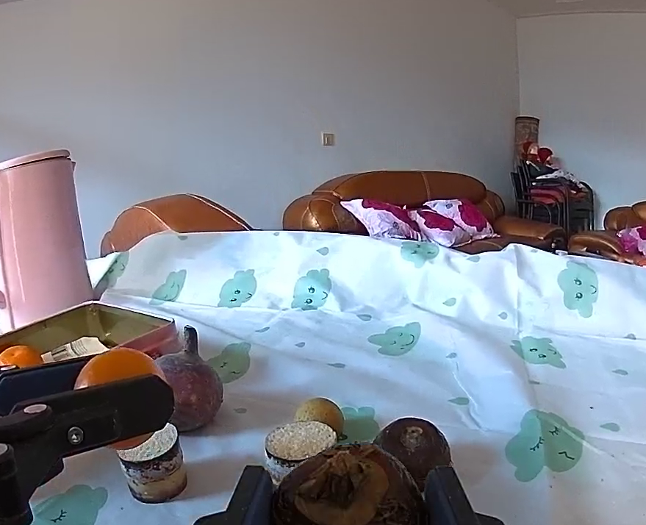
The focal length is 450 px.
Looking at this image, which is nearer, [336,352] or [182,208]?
[336,352]

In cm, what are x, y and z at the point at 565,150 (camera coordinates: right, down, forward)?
(242.2, -126.8, 407.3)

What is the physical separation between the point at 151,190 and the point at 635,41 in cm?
439.7

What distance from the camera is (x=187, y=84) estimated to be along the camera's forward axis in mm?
2528

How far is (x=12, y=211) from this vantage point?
44.7 centimetres

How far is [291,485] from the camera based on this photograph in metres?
0.106

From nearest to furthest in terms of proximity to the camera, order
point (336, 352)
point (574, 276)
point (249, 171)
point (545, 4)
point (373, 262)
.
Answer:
point (336, 352) < point (574, 276) < point (373, 262) < point (249, 171) < point (545, 4)

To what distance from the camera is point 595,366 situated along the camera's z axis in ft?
1.018

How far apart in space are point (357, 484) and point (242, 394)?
20.9 cm

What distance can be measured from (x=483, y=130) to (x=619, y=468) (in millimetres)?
4386

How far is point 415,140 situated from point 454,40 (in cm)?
118.9

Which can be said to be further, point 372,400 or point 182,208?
point 182,208

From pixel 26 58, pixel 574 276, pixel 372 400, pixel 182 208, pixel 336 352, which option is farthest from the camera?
pixel 26 58

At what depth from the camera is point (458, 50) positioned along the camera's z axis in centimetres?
380.7

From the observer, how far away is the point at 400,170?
3350 mm

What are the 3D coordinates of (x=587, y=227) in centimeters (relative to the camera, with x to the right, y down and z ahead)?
(250.0, -45.0, 380.5)

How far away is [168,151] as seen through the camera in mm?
2521

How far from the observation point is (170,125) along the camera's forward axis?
2.506m

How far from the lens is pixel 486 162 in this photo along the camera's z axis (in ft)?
13.644

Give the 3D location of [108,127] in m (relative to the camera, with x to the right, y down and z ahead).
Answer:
(-1.201, -0.819, 2.291)

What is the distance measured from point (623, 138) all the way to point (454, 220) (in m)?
2.226

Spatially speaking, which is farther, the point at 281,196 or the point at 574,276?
the point at 281,196

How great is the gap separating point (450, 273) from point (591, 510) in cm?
30.8
